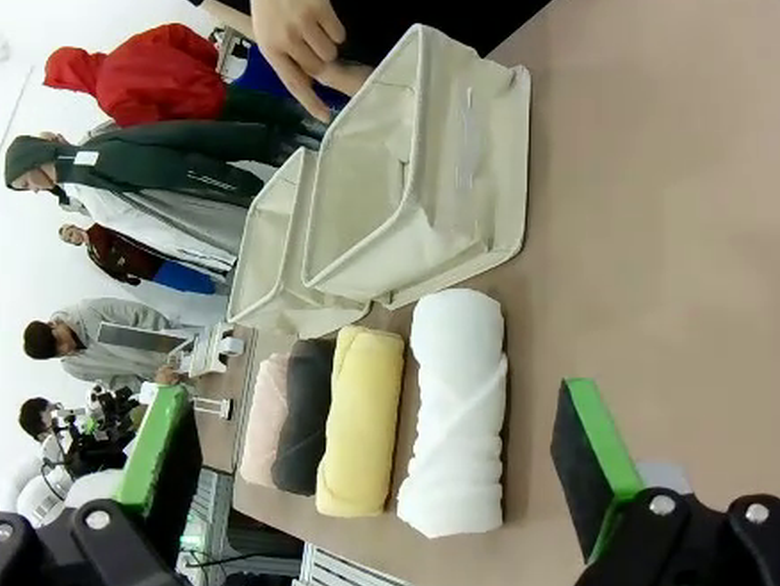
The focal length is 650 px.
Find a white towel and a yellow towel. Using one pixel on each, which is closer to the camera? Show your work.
White towel: pixel (451, 488), depth ≈ 47.9 cm
Yellow towel: pixel (353, 483), depth ≈ 64.8 cm
Compare the depths: 47.9 < 64.8
Closer: white towel
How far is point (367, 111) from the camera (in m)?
0.784
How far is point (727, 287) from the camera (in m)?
0.375
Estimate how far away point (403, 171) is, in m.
0.852
